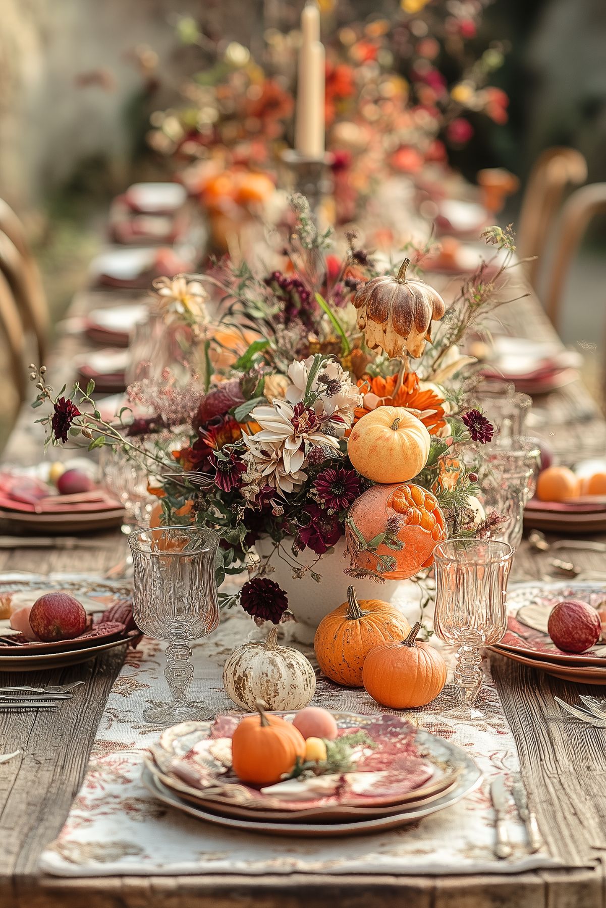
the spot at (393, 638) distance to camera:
5.4 ft
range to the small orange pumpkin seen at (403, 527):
5.3 ft
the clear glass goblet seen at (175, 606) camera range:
5.2 ft
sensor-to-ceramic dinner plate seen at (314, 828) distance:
4.5 ft
